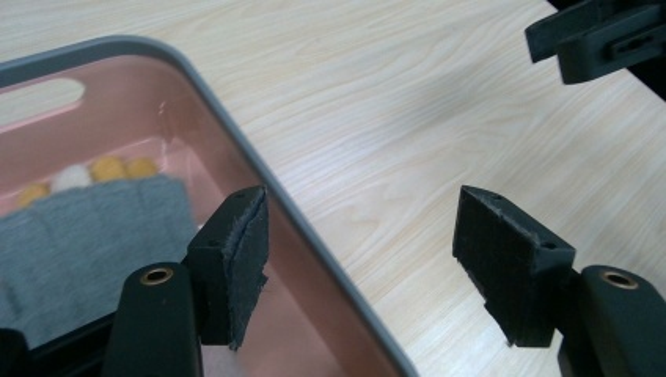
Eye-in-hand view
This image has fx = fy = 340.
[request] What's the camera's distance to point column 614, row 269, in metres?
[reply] about 0.06 m
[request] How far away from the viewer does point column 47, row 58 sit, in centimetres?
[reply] about 18 cm
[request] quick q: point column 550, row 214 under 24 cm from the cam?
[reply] nope
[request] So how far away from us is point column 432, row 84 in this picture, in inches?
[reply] about 14 in
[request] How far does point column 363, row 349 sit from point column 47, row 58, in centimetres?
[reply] about 23 cm
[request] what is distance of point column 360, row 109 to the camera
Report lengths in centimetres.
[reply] about 33 cm
